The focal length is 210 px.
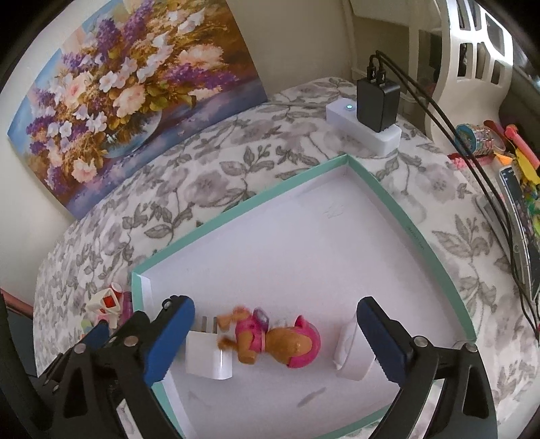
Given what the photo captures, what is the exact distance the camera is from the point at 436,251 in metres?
0.17

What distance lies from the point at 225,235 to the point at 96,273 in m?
0.28

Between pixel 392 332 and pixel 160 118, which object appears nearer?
pixel 392 332

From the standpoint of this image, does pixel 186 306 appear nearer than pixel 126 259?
Yes

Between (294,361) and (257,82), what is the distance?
17.12 inches

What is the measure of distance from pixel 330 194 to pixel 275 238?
0.08 meters

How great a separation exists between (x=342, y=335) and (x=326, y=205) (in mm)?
131

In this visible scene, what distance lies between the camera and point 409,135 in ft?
0.78

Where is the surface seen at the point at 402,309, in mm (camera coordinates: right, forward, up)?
(115, 152, -64)

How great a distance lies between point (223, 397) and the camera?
15.3cm

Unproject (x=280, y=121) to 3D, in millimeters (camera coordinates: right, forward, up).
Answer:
(12, 309, 194)

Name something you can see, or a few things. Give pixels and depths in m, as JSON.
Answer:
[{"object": "white plug adapter", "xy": [206, 358], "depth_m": 0.150}, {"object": "teal-rimmed white box", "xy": [395, 207], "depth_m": 0.172}]

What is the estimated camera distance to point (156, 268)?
0.22 metres

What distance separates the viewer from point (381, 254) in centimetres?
17.9

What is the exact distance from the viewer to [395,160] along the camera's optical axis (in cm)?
22.5

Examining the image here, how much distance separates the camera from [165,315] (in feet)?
0.28

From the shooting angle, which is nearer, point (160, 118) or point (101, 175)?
point (160, 118)

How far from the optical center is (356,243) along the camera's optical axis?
0.624ft
